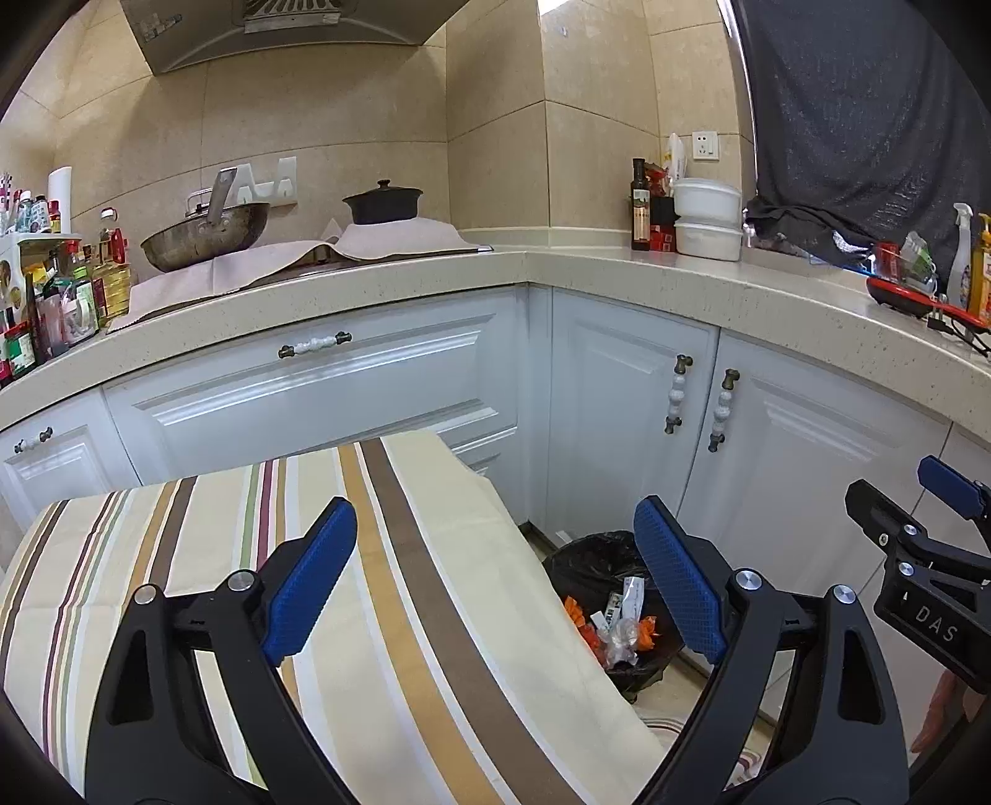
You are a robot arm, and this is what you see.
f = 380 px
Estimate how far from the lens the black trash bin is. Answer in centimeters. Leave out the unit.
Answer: 60.6
